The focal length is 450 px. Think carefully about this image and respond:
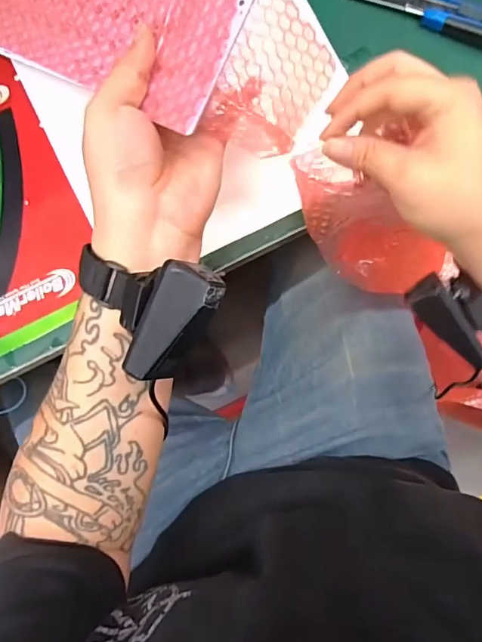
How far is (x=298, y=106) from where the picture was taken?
1.030 ft

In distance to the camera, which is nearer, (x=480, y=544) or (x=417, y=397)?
(x=480, y=544)

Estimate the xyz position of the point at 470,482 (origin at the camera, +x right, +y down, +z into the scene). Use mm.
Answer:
(455, 319, 862)

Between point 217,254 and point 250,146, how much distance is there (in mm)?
97

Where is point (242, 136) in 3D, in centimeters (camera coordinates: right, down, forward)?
(0.2, -12.1, 29.6)

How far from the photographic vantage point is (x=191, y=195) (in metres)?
0.27

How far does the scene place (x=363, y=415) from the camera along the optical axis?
44.9 cm

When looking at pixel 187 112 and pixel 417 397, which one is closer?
pixel 187 112

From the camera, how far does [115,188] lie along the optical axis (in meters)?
0.26

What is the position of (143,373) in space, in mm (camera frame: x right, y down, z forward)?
(-54, 29, 256)

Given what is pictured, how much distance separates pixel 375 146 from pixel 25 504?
0.31m

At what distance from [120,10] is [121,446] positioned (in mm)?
280

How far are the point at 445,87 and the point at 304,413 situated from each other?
1.096 feet

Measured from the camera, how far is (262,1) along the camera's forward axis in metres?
0.29

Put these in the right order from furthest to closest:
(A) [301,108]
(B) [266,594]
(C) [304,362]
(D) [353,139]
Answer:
(C) [304,362], (A) [301,108], (D) [353,139], (B) [266,594]

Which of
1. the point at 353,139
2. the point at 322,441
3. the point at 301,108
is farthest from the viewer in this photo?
the point at 322,441

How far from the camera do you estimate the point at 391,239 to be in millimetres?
386

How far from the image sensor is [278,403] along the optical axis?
502mm

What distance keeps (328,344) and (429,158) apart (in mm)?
275

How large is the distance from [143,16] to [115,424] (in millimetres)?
254

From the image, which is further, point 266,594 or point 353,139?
point 353,139

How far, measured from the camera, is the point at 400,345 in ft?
1.53

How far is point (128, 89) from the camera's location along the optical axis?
256mm
